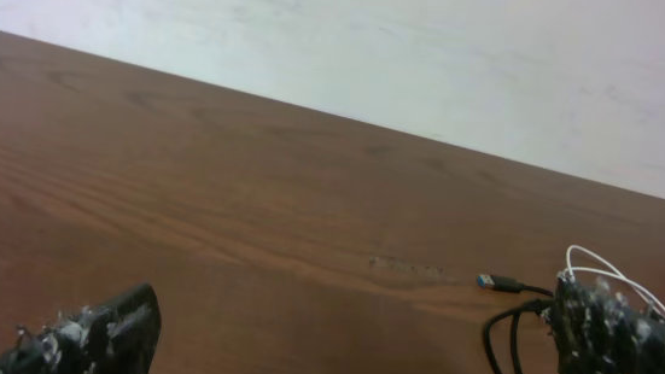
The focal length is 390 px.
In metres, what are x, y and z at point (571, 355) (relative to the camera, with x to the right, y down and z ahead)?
(0.053, 0.037, 0.085)

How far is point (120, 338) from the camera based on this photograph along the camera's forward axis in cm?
8.1

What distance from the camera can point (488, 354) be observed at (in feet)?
0.98

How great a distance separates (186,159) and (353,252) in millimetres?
211

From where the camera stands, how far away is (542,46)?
514 millimetres

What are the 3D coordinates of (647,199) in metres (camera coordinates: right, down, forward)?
(0.494, 0.020, 0.590)

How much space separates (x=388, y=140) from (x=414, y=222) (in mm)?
186

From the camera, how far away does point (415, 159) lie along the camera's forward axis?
1.777ft

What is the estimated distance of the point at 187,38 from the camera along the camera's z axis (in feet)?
1.91

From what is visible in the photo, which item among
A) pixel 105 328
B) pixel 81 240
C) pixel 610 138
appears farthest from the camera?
pixel 610 138

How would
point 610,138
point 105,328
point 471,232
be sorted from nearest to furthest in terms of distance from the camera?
point 105,328 → point 471,232 → point 610,138

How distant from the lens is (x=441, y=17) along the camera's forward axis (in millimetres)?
514

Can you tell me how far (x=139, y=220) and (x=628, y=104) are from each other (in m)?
0.64

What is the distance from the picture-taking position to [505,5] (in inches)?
19.51

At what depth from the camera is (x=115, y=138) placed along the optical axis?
1.442ft

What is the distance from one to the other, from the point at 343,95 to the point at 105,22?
371 millimetres

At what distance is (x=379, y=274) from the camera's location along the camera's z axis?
0.35 metres

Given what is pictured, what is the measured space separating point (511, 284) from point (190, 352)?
28.5 centimetres

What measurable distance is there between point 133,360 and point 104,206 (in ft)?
1.00

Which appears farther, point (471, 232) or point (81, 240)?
point (471, 232)

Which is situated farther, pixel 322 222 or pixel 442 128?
pixel 442 128

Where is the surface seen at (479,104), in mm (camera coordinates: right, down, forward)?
(217, -122, 566)

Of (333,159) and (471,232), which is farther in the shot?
(333,159)
